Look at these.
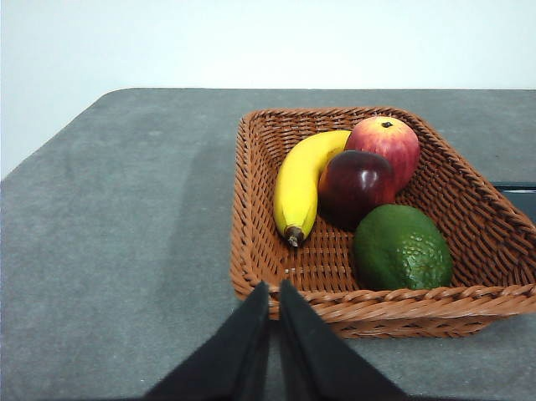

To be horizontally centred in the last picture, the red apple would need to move left.
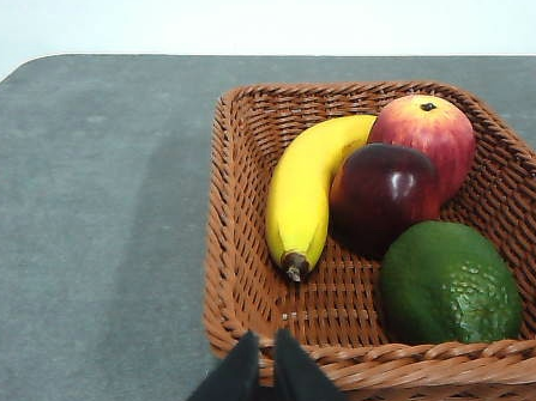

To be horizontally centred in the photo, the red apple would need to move left.
